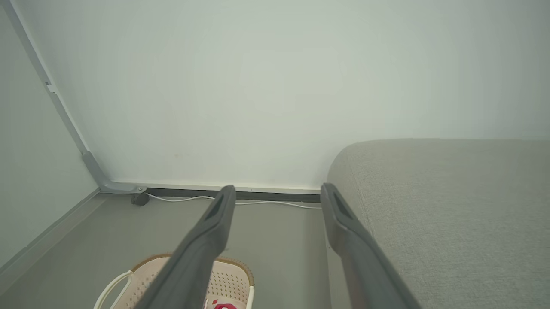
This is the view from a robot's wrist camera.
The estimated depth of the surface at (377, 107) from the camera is 64.2 cm.
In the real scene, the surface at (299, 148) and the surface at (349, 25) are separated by 38.1 cm, point to point.
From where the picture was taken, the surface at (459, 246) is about 24.4 cm away.
